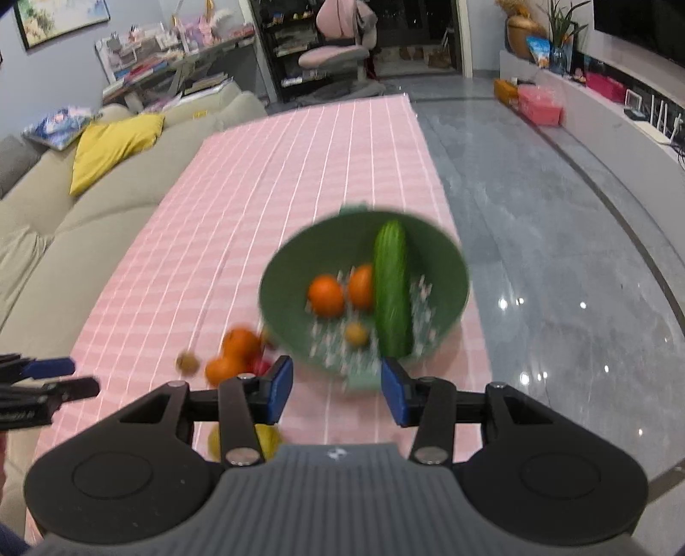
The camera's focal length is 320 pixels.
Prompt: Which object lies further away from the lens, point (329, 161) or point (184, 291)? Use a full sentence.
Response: In terms of distance to the camera, between point (329, 161) and point (184, 291) the larger belongs to point (329, 161).

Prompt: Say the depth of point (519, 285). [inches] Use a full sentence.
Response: Measured from the camera, point (519, 285) is 32.1 inches away.

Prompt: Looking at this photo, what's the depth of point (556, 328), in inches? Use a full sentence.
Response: The range from the camera to point (556, 328) is 27.6 inches.

